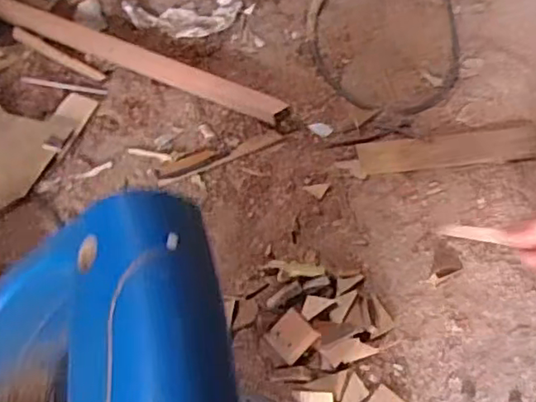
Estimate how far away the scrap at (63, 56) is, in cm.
66.7
